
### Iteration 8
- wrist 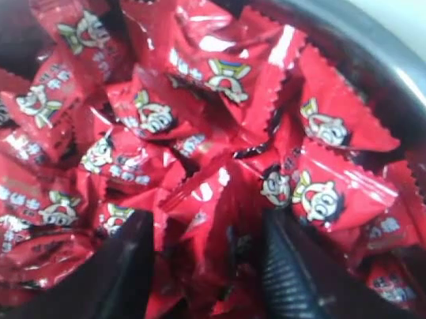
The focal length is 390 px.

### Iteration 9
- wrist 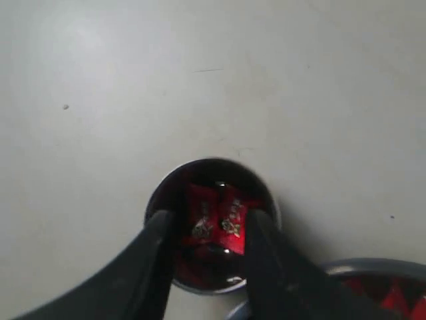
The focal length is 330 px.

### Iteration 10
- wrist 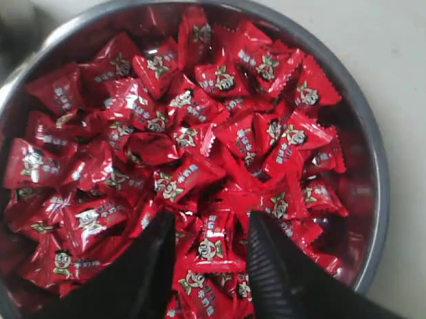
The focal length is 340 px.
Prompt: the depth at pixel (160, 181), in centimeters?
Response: 20.7 centimetres

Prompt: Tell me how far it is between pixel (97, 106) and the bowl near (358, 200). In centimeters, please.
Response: 16.7 centimetres

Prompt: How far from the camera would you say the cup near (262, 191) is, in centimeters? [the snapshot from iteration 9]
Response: 16.5 centimetres

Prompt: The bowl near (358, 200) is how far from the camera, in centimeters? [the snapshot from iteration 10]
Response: 20.0 centimetres

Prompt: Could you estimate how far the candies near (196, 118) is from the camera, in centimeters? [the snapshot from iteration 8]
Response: 11.7 centimetres

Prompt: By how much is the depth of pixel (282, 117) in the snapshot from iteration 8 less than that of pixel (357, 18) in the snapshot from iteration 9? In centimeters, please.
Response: 12.5 centimetres

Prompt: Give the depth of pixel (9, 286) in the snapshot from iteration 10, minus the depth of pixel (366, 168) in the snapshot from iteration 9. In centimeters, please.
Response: -3.6 centimetres

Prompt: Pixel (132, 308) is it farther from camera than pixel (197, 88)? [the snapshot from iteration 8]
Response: no

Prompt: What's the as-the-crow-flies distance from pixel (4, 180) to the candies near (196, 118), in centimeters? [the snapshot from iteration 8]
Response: 6.5 centimetres

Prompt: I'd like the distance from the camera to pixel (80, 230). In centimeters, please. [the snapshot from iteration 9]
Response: 24.8 centimetres

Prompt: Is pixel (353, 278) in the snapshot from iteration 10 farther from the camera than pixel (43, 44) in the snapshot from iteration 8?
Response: yes

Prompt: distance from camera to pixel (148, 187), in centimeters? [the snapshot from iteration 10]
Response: 20.4 centimetres

